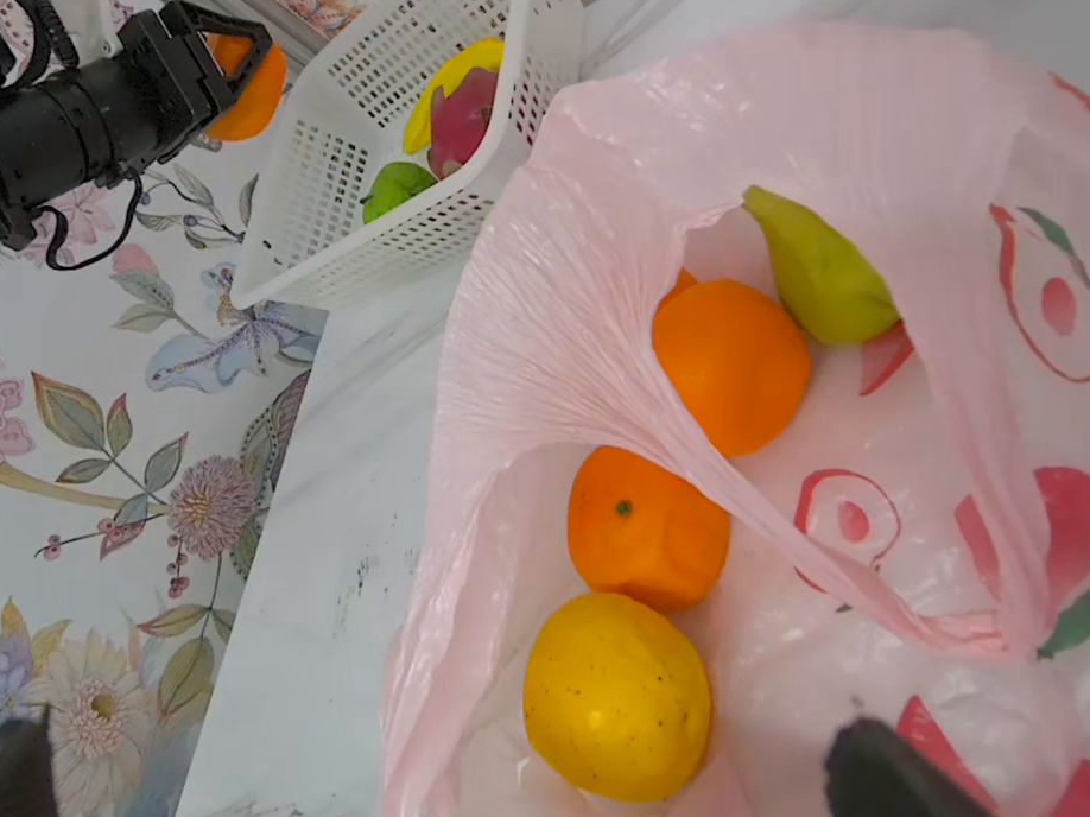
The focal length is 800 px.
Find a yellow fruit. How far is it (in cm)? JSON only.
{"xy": [614, 682], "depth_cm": 33.4}
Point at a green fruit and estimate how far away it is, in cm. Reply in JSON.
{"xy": [828, 280], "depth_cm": 33.6}
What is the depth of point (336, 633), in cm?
58.5
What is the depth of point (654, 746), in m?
0.322
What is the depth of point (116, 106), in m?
0.445
